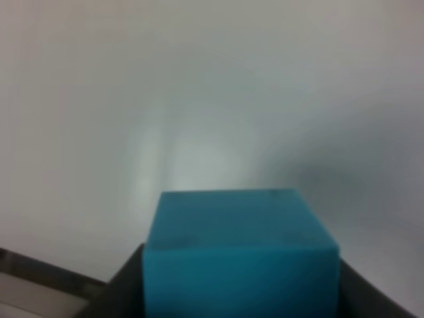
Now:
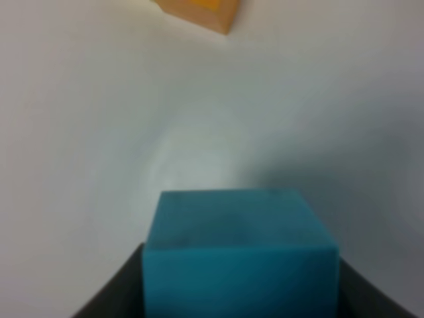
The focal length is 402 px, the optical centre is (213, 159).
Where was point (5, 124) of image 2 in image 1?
out of view
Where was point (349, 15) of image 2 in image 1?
out of view
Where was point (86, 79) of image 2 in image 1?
out of view
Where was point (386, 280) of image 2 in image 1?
on the gripper
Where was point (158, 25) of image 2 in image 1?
out of view
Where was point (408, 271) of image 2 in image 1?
on the gripper
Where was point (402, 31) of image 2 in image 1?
out of view
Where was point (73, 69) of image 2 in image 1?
out of view
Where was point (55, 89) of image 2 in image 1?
out of view
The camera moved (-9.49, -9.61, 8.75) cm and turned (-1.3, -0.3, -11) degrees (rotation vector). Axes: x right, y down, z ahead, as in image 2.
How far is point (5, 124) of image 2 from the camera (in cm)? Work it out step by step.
Same point in image 1: out of view, so can't triangulate
Depth by eye ≈ 24.8 cm
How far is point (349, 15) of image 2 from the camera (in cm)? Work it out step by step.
Same point in image 1: out of view, so can't triangulate
Depth by eye ≈ 21.1 cm
